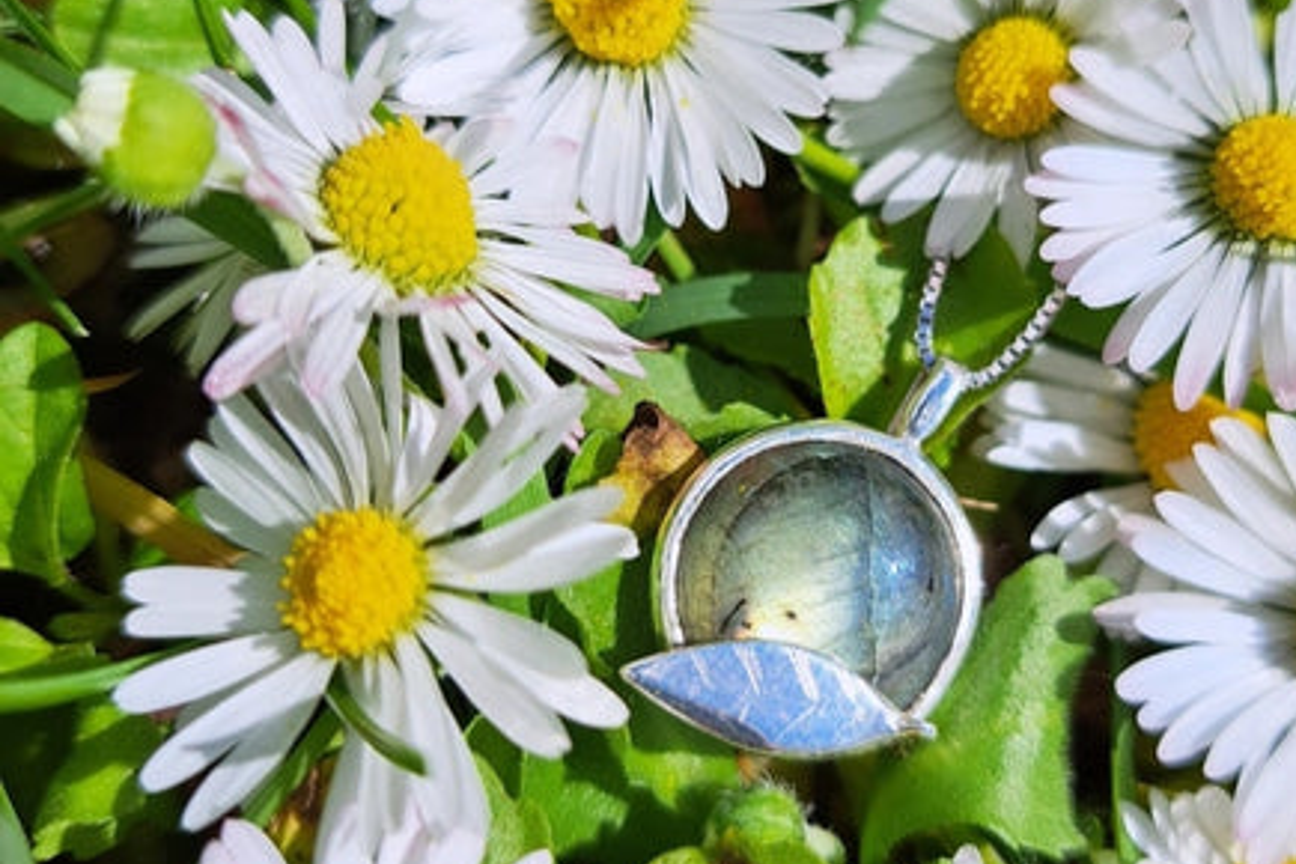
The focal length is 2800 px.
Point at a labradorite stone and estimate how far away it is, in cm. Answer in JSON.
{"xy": [826, 564], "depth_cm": 11.9}
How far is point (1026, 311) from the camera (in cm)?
12.5
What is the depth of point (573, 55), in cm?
12.0
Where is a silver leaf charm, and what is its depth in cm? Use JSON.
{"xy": [773, 698], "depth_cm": 11.5}
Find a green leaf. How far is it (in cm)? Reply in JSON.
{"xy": [999, 728], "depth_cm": 12.1}
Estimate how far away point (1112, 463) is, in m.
0.13
